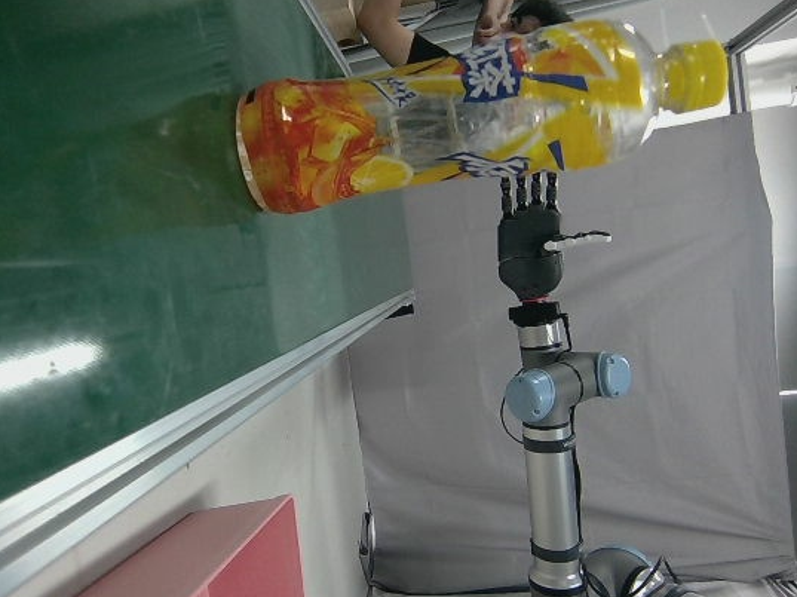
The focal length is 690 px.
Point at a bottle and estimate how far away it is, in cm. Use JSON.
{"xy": [560, 98], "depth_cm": 30.3}
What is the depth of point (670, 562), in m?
1.503
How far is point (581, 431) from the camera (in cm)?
153.0
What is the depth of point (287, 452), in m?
1.038
